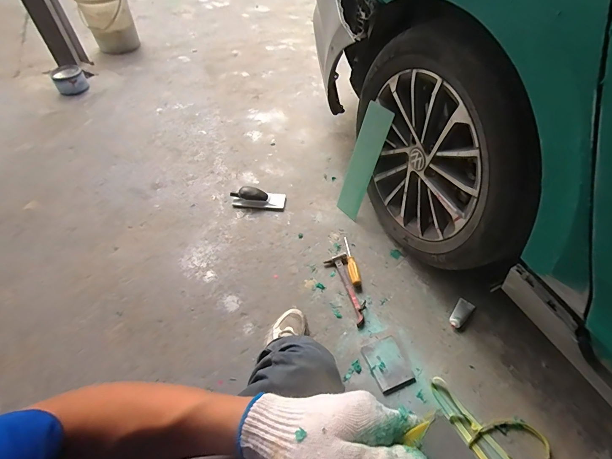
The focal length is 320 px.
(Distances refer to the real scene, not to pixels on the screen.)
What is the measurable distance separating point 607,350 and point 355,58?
37.76 inches

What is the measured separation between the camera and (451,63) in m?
0.67

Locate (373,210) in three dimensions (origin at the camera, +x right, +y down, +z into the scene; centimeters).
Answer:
(24.7, -7.0, 118.5)

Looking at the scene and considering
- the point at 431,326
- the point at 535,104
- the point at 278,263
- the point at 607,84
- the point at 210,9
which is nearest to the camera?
the point at 607,84

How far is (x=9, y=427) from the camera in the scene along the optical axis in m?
0.26

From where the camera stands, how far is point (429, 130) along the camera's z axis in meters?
0.81

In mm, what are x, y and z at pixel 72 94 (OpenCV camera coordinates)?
(-1203, -694, 1664)

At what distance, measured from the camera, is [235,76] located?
176.2cm

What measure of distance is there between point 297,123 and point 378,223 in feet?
2.30

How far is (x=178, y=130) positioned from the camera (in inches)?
58.63

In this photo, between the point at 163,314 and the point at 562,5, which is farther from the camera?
the point at 163,314

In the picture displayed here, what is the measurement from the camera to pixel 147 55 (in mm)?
2003

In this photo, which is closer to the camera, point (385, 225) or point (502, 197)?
point (502, 197)

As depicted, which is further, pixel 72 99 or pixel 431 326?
pixel 72 99

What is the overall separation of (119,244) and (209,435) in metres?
1.00

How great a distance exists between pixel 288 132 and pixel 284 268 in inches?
29.46

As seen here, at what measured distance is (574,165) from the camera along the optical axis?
48.2cm

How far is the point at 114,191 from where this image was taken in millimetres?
1227

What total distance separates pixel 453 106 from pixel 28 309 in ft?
4.17

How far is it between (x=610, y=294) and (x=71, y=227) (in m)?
1.44

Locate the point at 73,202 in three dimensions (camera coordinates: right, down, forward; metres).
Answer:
(-0.842, -0.097, 1.172)

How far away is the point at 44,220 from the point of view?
1144 millimetres

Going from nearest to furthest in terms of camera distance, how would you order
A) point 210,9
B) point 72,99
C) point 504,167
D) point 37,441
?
point 37,441, point 504,167, point 72,99, point 210,9
